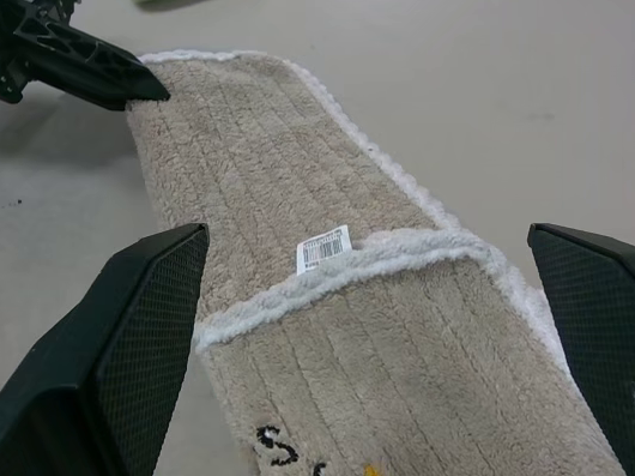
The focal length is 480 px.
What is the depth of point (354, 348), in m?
0.157
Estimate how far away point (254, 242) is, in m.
0.190
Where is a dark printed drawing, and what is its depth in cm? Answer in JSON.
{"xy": [283, 449], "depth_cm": 13.9}
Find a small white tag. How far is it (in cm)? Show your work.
Position in the image: (325, 248)
Opposite edges: (296, 260), (348, 238)
Apparent span = √((348 - 296)² + (260 - 238)²) = 56 px
Physical span ≈ 2.2 cm
Depth = focal length × physical span / apparent span = 480 × 2.2 / 56 = 18.9 cm
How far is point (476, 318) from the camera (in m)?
0.163
